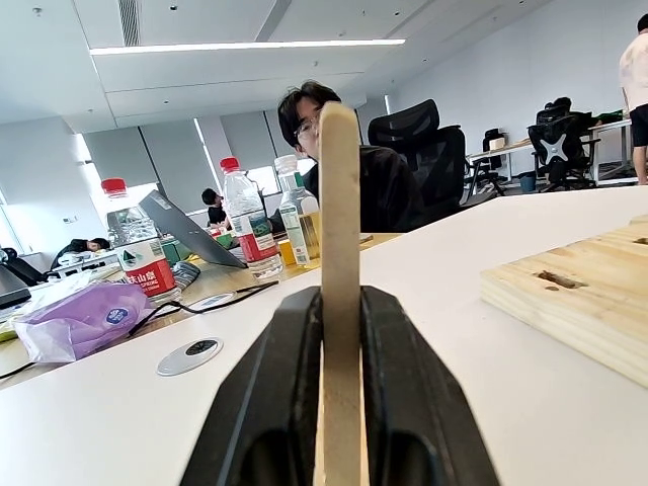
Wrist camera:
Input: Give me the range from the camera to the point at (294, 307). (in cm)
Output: 8.1 cm
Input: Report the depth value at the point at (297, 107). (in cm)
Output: 98.7 cm
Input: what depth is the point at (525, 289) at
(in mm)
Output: 208 mm
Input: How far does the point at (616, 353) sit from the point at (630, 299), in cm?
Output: 4.3 cm
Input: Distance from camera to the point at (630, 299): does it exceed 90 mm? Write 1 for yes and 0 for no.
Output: 1
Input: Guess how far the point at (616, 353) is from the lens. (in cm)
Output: 15.3 cm
